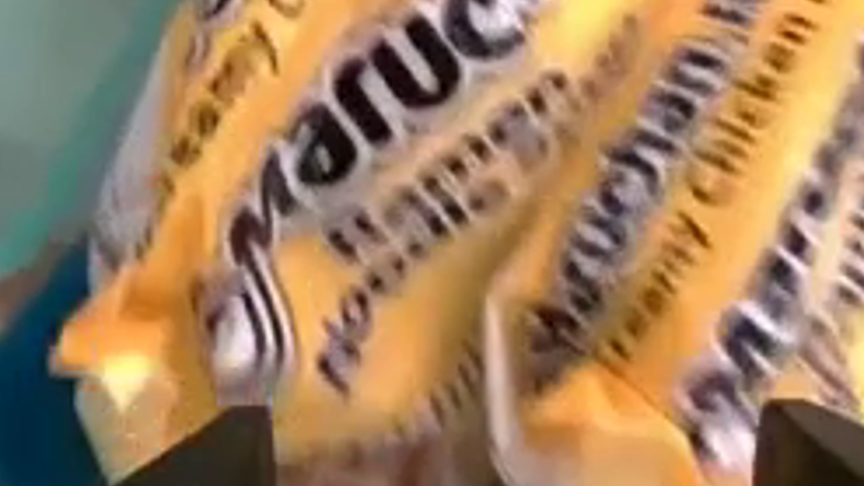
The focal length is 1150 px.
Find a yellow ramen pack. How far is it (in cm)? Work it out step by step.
Location: (407, 29)
Opposite edges: (169, 32), (551, 170)
Size in pixels = √((551 − 169)² + (170 − 32)²) = 406 px
Physical size ≈ 5.0 cm
Depth = focal length × physical size / size in pixels = 1150 × 5.0 / 406 = 14.2 cm
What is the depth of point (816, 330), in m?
0.13
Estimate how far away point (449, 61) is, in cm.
13.2
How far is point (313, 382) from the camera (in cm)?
13.2
